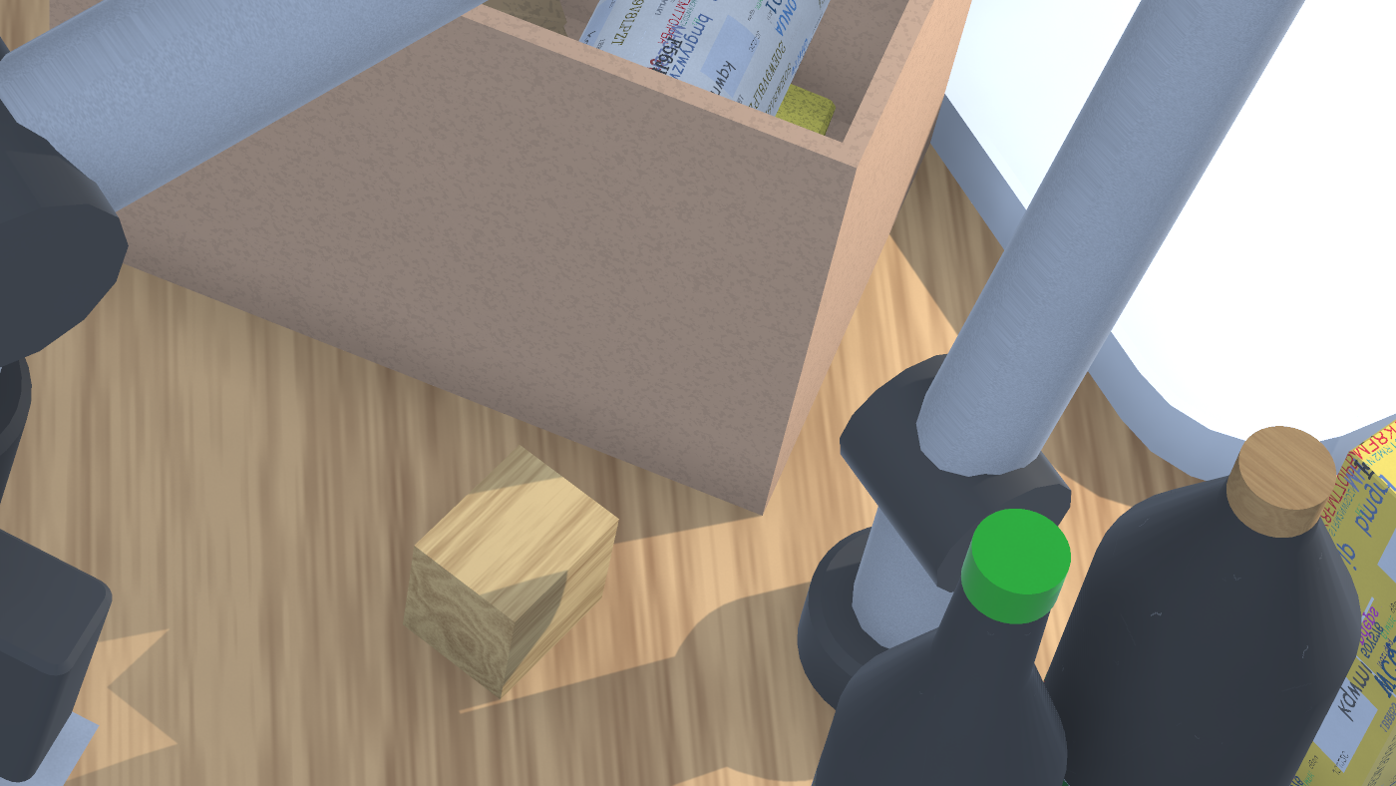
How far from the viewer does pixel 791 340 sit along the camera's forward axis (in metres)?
1.489

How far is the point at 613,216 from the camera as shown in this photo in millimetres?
1471

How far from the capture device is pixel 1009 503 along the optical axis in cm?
141.8

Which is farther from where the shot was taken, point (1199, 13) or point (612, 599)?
point (612, 599)

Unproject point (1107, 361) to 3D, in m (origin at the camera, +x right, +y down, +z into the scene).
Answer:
(0.161, -0.012, 1.623)

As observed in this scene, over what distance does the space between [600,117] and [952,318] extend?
263mm

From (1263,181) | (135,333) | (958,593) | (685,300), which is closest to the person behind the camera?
(958,593)

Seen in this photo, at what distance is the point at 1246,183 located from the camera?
1701 mm

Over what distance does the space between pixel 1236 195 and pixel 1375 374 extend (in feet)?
0.324

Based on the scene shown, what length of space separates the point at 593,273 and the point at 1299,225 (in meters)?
0.343

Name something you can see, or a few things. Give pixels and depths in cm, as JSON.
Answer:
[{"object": "bottle", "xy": [1211, 628], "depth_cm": 126.8}]

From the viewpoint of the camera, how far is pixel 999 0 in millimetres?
1739

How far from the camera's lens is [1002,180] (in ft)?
5.410

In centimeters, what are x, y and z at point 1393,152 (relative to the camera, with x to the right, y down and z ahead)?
(29.0, -10.0, 172.1)

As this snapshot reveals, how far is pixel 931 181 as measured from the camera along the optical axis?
1684mm

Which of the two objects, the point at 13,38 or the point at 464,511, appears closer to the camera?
the point at 464,511

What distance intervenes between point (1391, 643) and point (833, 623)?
0.675ft

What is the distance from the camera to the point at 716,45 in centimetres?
151.3
